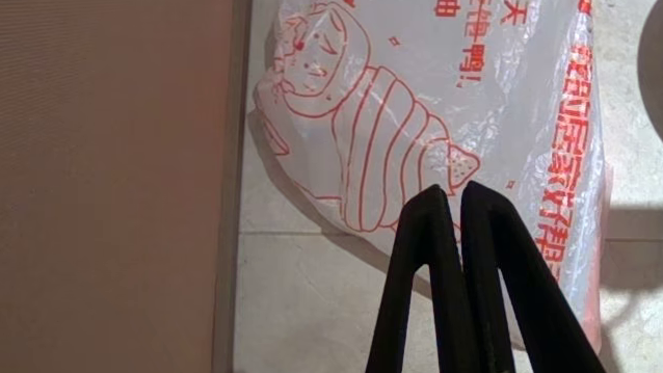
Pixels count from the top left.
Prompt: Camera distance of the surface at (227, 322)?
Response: Looks like 64.6 cm.

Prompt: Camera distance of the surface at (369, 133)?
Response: Looks like 55.4 cm.

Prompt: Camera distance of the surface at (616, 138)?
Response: Looks like 67.4 cm.

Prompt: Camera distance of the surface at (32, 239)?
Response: Looks like 33.6 cm.

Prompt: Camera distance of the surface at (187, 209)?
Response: Looks like 54.6 cm.

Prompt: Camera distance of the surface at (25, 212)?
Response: Looks like 33.0 cm.

